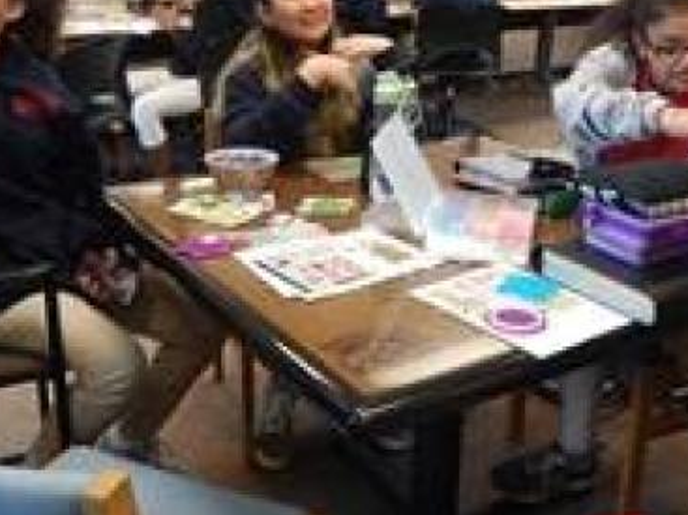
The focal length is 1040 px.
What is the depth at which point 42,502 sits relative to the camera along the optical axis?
2.83 ft

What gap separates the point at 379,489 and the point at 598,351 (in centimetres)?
101

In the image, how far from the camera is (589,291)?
1364 millimetres

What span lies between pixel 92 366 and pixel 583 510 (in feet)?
3.34

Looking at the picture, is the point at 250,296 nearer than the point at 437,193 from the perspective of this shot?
Yes

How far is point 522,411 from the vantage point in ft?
7.81

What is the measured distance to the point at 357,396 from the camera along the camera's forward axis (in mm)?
1116

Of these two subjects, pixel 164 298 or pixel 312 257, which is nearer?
pixel 312 257

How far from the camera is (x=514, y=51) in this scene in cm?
680

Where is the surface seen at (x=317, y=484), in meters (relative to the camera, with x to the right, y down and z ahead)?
(-0.05, 0.47, 2.21)

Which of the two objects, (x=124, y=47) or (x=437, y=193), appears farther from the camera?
(x=124, y=47)

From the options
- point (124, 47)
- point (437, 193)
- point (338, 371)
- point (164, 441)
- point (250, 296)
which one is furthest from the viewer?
point (124, 47)

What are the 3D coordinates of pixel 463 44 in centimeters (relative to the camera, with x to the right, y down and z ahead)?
(56, -101, 483)

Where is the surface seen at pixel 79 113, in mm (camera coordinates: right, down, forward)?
(-488, -269, 1955)

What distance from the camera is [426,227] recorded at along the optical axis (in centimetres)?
159

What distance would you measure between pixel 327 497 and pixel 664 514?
690 millimetres

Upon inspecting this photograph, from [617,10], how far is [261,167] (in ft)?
2.52

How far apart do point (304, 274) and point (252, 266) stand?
83mm

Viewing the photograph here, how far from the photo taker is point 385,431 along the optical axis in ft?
3.73

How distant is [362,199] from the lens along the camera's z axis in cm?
180

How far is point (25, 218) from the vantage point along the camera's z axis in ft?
6.07

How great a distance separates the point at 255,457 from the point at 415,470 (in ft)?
1.61

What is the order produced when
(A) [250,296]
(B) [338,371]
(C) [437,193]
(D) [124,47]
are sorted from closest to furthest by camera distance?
(B) [338,371]
(A) [250,296]
(C) [437,193]
(D) [124,47]
